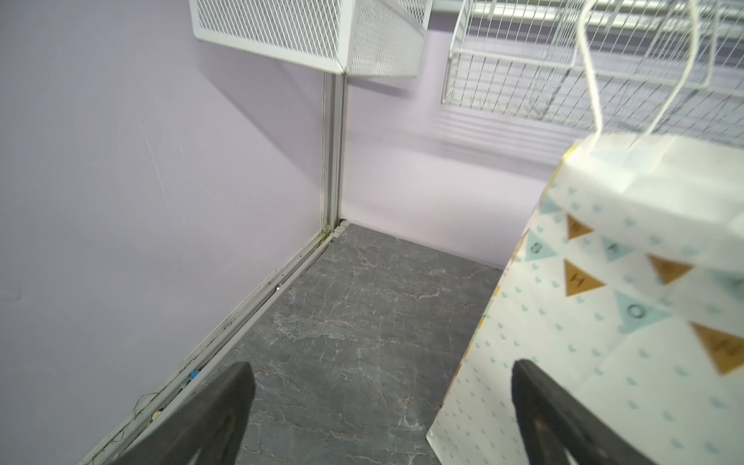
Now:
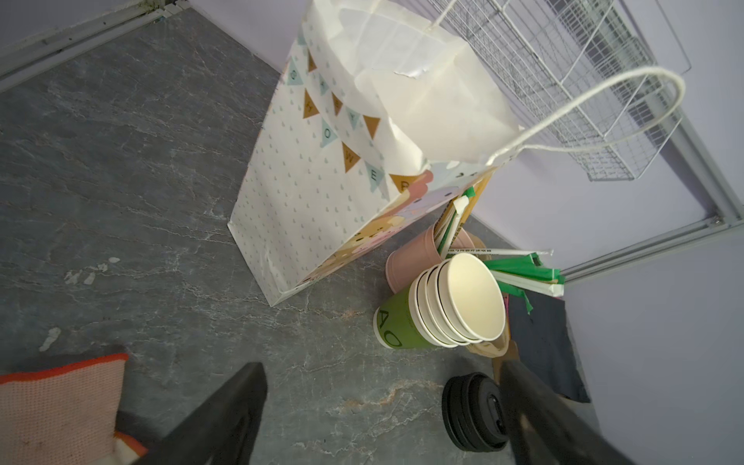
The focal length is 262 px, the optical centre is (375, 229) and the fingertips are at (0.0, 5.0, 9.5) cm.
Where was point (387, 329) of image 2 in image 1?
out of view
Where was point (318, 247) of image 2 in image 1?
out of view
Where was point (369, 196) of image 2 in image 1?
out of view
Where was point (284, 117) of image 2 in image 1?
[525, 299]
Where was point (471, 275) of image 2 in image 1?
out of view
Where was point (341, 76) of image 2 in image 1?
[681, 229]
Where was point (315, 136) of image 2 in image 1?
[601, 317]
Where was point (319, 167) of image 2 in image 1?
[625, 365]
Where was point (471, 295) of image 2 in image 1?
out of view
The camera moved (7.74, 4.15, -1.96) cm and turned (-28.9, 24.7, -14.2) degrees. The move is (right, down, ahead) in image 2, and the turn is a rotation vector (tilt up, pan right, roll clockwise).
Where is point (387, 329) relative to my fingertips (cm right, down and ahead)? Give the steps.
Same point in image 1: out of view, so can't triangulate
Depth by eye ~ 34.2 cm
Right of the camera ~ 1.6 cm
Down from the camera ~ 12.4 cm
From the fingertips = (right, down, depth) - fingertips = (1.6, 12.4, 34.2) - (0.0, 5.0, 9.5) = (1.6, 7.4, 24.7) cm
Between the fingers? no
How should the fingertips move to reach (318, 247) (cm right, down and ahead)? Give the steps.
Same point in image 1: out of view, so can't triangulate
Depth by eye ~ 20.3 cm
Right of the camera = (x - centre x) * depth / focal length = (318 - 375) * 20.3 / 262 = -4.4 cm
Down from the camera = (y - centre y) * depth / focal length = (247 - 229) * 20.3 / 262 = 1.4 cm
From the fingertips = (right, down, depth) - fingertips = (-4.4, 1.4, 20.3) - (0.0, 5.0, 9.5) = (-4.4, -3.6, 10.8) cm
Between the fingers? no
